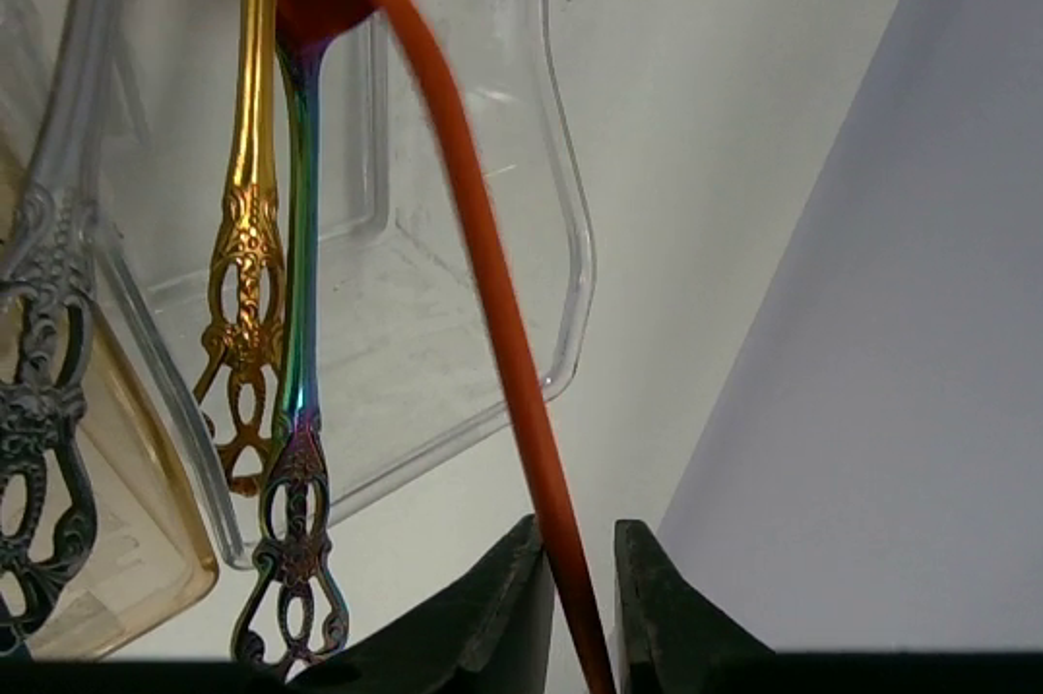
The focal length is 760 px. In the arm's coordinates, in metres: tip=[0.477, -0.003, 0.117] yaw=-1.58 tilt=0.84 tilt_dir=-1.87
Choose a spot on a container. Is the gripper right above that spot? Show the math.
Container: pixel (408, 373)
Spot straight below the gripper: (458, 415)
Offset right in the image ≈ -0.002 m
Offset up in the image ≈ 0.005 m
Image right, in the arm's axes = (cos(yaw), sin(yaw)) = (cos(-1.58), sin(-1.58)) = (-0.009, -1.000)
Image up, in the arm's axes = (-sin(yaw), cos(yaw)) = (1.000, -0.009)
Move = offset right × image right + offset up × image up = -0.002 × (-0.009, -1.000) + 0.005 × (1.000, -0.009) = (0.005, 0.002) m
Goal = tip + move = (0.477, -0.003) + (0.005, 0.002) = (0.482, -0.001) m
Distance to move = √(0.005² + 0.002²) = 0.005 m
Lined up (within 0.02 m)? 0.005 < 0.02, so yes
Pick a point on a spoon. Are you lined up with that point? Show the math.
Spoon: pixel (49, 252)
Spot straight below the gripper: (458, 415)
Offset right in the image ≈ -0.037 m
Offset up in the image ≈ 0.076 m
Image right, in the arm's axes = (cos(yaw), sin(yaw)) = (cos(-1.58), sin(-1.58)) = (-0.009, -1.000)
Image up, in the arm's axes = (-sin(yaw), cos(yaw)) = (1.000, -0.009)
Move = offset right × image right + offset up × image up = -0.037 × (-0.009, -1.000) + 0.076 × (1.000, -0.009) = (0.076, 0.036) m
Goal = tip + move = (0.477, -0.003) + (0.076, 0.036) = (0.553, 0.033) m
Distance to move = √(0.076² + 0.036²) = 0.084 m
Lined up (within 0.02 m)? 0.084 ≥ 0.02, so no
